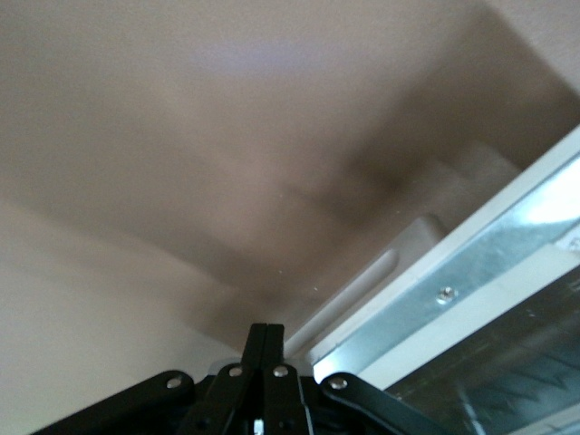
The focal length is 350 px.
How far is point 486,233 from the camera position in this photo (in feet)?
0.346

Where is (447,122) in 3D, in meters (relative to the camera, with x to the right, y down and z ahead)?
(0.064, -0.040, 0.145)

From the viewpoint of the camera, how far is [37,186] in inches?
6.74

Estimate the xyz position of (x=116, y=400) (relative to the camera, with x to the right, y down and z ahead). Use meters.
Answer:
(-0.048, 0.049, 0.093)

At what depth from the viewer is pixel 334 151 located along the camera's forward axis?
0.507ft

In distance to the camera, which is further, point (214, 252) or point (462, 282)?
point (214, 252)

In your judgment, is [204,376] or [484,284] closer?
[484,284]

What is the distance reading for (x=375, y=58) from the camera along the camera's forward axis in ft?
0.440

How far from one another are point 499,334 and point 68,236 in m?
0.225

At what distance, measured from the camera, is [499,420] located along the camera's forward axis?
0.206 m

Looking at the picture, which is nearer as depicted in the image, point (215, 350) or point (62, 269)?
point (62, 269)

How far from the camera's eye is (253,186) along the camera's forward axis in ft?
0.544

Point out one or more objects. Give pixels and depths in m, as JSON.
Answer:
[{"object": "glaring oven door", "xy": [494, 262], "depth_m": 0.113}]

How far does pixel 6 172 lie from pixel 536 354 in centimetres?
27.6

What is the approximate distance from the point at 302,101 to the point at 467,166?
0.258 ft

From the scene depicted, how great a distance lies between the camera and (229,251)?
187 millimetres

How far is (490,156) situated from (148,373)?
25.5 centimetres

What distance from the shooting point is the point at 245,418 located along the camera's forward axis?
0.109 m
